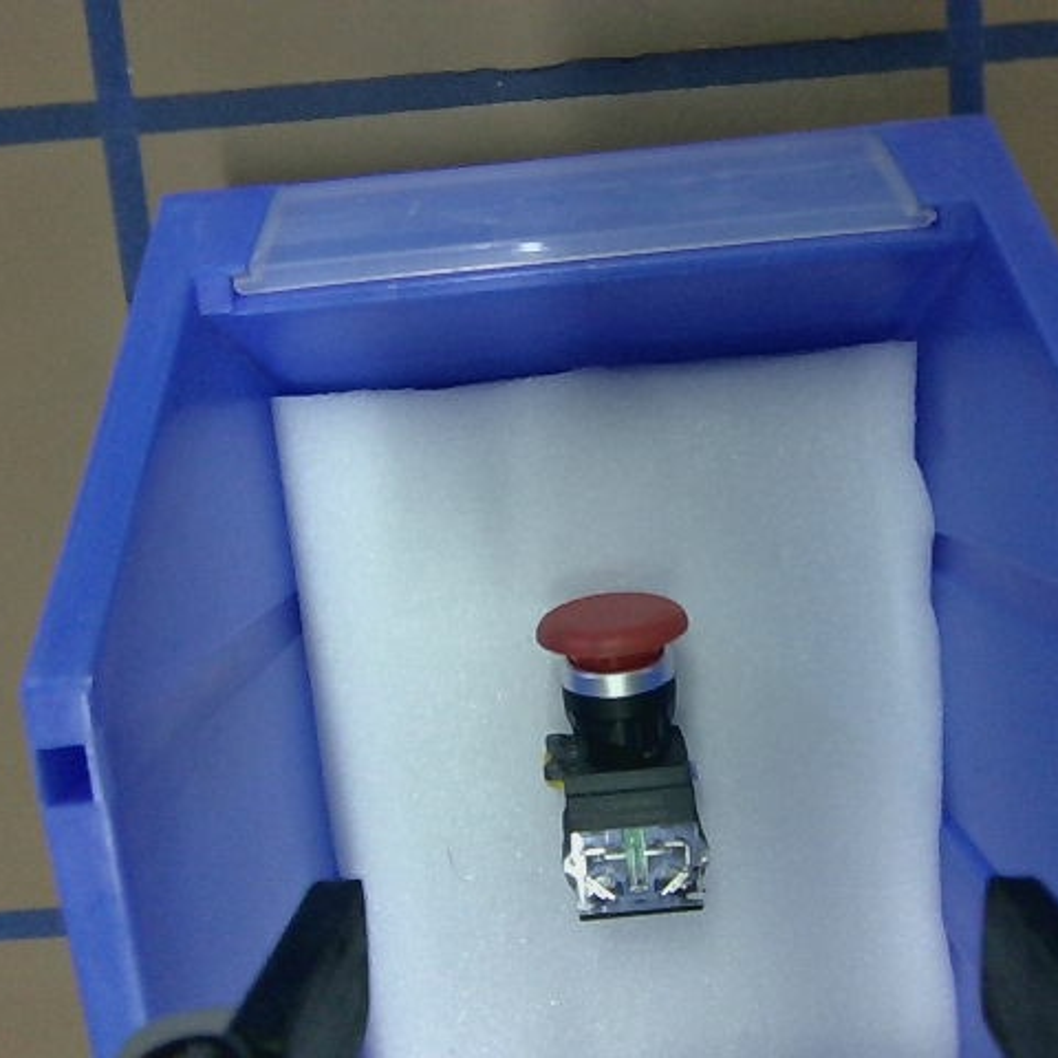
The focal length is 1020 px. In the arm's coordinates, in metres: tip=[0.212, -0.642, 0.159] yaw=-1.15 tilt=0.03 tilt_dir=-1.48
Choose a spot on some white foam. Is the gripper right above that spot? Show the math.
White foam: at (748, 490)
Going straight down, the gripper lands at: (648, 720)
Offset right in the picture ≈ 0.029 m
Offset up in the picture ≈ 0.054 m
Picture right, in the arm's axes = (cos(yaw), sin(yaw)) = (cos(-1.15), sin(-1.15)) = (0.408, -0.913)
Picture up, in the arm's axes = (-sin(yaw), cos(yaw)) = (0.913, 0.408)
Move = offset right × picture right + offset up × picture up = 0.029 × (0.408, -0.913) + 0.054 × (0.913, 0.408) = (0.061, -0.004) m
Goal = tip + move = (0.212, -0.642) + (0.061, -0.004) = (0.273, -0.646) m
Distance to move = √(0.061² + (-0.004)²) = 0.061 m
Lined up (within 0.02 m)? 0.061 ≥ 0.02, so no
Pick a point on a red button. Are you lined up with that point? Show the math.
Red button: at (622, 629)
Going straight down, the gripper lands at: (648, 720)
Offset right in the picture ≈ -0.006 m
Offset up in the picture ≈ 0.023 m
Picture right, in the arm's axes = (cos(yaw), sin(yaw)) = (cos(-1.15), sin(-1.15)) = (0.408, -0.913)
Picture up, in the arm's axes = (-sin(yaw), cos(yaw)) = (0.913, 0.408)
Move = offset right × picture right + offset up × picture up = -0.006 × (0.408, -0.913) + 0.023 × (0.913, 0.408) = (0.019, 0.015) m
Goal = tip + move = (0.212, -0.642) + (0.019, 0.015) = (0.231, -0.627) m
Distance to move = √(0.019² + 0.015²) = 0.024 m
Lined up (within 0.02 m)? 0.024 ≥ 0.02, so no
